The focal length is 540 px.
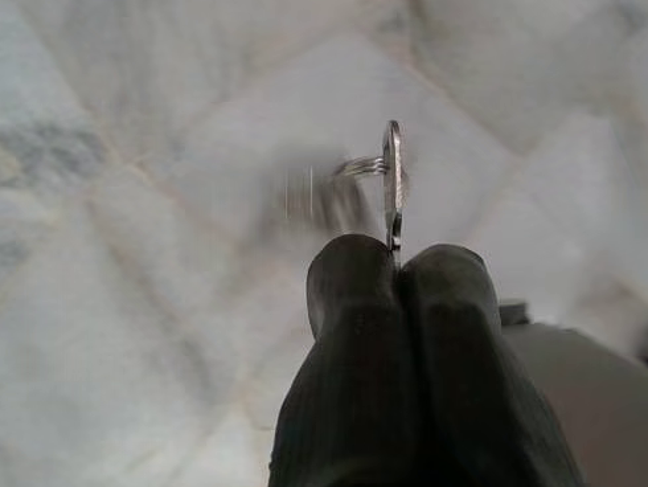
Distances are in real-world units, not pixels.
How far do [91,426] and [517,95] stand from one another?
24.40 inches

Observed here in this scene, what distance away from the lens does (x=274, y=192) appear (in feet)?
2.027

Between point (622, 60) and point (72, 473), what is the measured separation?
0.795m

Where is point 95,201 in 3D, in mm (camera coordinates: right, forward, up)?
(-261, 628, 47)

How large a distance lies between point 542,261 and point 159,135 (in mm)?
468

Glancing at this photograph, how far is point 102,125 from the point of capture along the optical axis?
24.90 inches

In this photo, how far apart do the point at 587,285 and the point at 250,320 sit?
393 millimetres

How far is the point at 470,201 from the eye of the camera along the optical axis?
24.27 inches

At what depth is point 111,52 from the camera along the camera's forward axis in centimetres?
63.8

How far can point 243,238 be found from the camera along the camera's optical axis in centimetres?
61.7

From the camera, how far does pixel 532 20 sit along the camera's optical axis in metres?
0.622

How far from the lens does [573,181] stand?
0.612 meters

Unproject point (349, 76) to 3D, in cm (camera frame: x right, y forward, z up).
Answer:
(3.0, 62.5, 19.4)

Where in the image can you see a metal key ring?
(392, 184)

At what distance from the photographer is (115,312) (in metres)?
0.618
